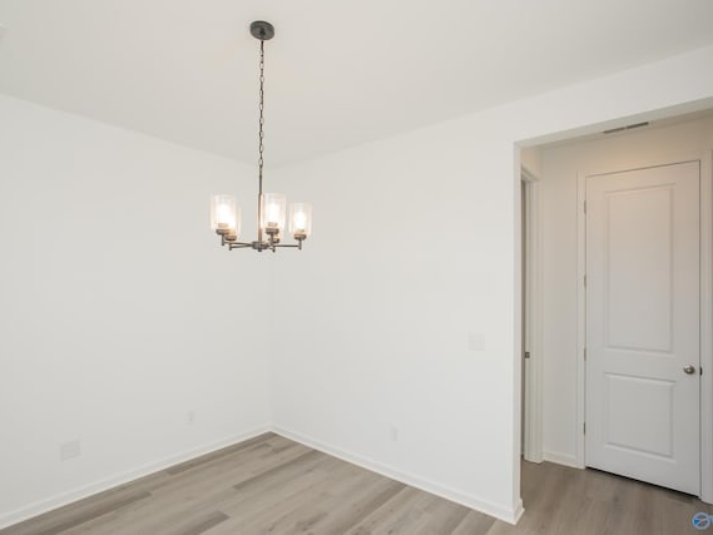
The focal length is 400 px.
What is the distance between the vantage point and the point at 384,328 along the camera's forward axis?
11.1 feet

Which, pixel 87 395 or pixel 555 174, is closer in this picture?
pixel 87 395

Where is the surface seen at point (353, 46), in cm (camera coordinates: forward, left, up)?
(207, 1, 115)

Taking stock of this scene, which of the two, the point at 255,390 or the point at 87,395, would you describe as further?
the point at 255,390

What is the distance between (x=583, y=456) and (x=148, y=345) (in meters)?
3.78

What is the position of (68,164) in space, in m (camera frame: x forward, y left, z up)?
(2.91, 2.11, 0.75)

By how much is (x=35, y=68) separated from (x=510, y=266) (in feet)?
10.3

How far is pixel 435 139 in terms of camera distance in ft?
10.1

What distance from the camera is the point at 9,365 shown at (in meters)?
2.62

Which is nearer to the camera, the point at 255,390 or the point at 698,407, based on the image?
the point at 698,407

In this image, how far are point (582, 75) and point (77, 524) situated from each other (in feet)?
13.9

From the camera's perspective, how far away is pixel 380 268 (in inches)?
135

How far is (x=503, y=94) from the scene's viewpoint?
2.60 m

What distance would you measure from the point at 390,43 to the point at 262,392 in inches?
139

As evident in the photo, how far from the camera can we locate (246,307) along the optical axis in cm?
412

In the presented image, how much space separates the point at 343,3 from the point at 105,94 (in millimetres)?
1825

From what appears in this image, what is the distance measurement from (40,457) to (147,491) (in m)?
0.76

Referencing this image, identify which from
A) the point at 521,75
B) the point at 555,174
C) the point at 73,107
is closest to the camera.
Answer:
the point at 521,75

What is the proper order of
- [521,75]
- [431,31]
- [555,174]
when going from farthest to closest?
[555,174]
[521,75]
[431,31]

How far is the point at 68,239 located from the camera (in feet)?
9.50

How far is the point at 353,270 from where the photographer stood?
11.9 ft

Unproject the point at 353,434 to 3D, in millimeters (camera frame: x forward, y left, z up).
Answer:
(3570, 21, -1494)

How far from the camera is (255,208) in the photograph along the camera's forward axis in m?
4.22
